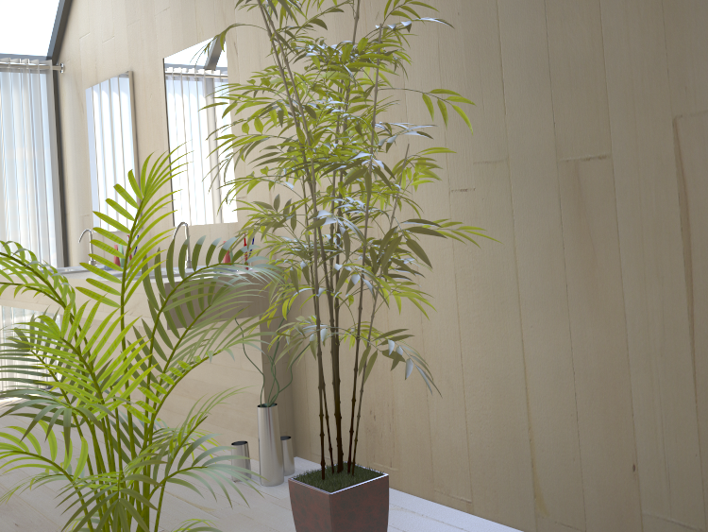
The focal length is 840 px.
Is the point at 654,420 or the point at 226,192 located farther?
the point at 226,192

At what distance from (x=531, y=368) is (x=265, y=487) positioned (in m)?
1.22

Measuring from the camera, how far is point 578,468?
2.39 metres

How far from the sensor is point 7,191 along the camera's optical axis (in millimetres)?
5256

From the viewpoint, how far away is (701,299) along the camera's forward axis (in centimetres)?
203

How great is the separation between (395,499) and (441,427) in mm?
323

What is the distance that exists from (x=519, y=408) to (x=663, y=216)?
77cm

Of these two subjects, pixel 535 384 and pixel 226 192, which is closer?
pixel 535 384

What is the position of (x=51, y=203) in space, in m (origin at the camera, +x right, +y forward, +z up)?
(-1.93, 5.41, 0.40)

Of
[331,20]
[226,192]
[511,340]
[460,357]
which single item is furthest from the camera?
[226,192]

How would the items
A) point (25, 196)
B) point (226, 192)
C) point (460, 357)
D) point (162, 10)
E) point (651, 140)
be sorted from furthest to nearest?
point (25, 196), point (162, 10), point (226, 192), point (460, 357), point (651, 140)

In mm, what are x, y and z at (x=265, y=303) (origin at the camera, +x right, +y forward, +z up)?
(-359, 3457, -151)

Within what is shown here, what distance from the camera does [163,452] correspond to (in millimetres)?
1980

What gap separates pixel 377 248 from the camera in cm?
239

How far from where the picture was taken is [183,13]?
403cm

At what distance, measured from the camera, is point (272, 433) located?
10.5ft

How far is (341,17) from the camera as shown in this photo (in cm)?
304

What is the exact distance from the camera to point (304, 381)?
11.4 ft

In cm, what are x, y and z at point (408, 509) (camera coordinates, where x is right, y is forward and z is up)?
(18, 284, -80)

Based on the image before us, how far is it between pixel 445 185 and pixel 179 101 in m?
1.94

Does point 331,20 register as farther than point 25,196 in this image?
No

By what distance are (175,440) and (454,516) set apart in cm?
109

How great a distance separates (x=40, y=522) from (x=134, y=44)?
8.36ft
